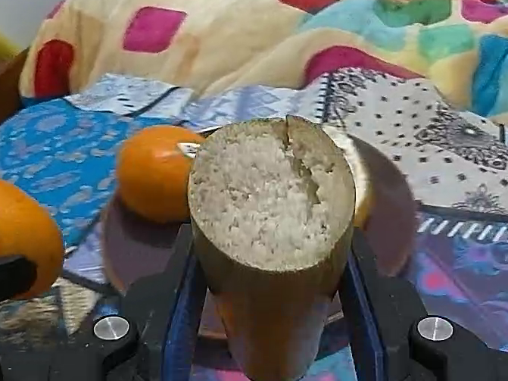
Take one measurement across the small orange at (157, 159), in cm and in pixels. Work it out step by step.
Physical size ≈ 5.9 cm
Endpoints: (146, 218), (165, 125)
Size in the image = sqrt((165 - 146)^2 + (218 - 125)^2) = 95 px
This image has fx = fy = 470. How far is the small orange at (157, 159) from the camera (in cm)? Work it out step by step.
Depth = focal length * physical size / size in the image = 470 * 5.9 / 95 = 29.2 cm
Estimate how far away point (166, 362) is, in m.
0.072
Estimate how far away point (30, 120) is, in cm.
43.4
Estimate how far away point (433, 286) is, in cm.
24.7
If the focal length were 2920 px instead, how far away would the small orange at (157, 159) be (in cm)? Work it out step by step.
Depth = focal length * physical size / size in the image = 2920 * 5.9 / 95 = 181.3 cm
